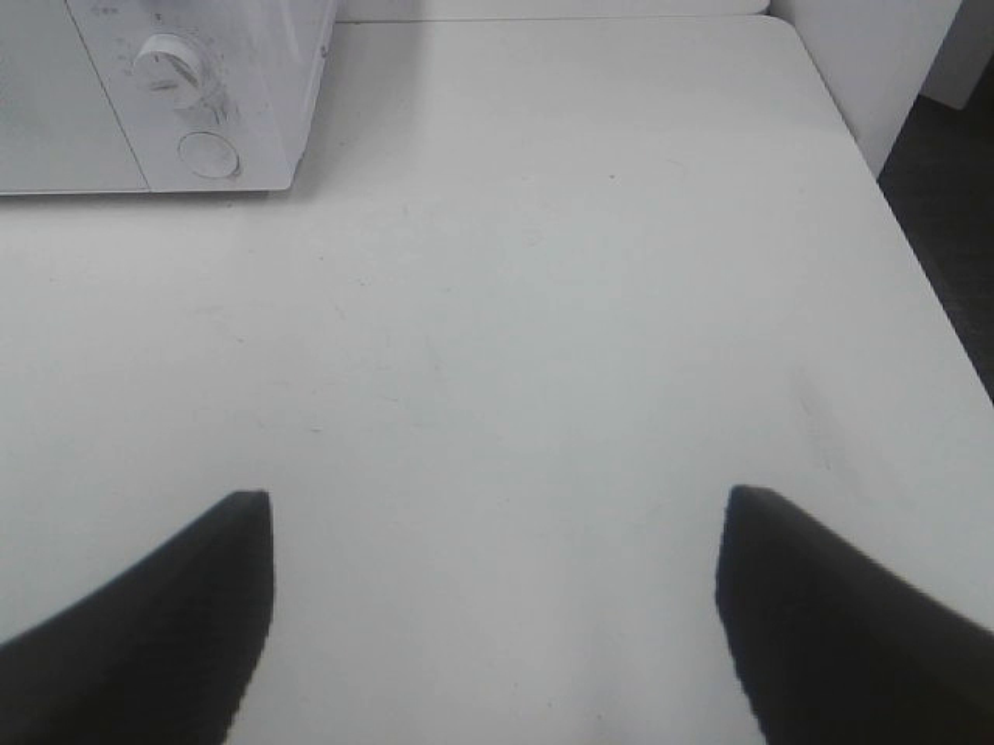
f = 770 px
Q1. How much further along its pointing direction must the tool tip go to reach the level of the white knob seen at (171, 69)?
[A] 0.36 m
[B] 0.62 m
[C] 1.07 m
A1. [A]

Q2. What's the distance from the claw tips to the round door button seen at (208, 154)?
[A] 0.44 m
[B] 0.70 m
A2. [A]

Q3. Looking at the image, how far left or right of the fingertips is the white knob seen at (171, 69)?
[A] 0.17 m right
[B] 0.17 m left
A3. [B]

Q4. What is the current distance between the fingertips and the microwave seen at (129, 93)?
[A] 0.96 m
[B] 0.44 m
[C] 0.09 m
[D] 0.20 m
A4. [B]

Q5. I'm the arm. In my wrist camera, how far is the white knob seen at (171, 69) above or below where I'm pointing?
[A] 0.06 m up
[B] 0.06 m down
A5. [A]

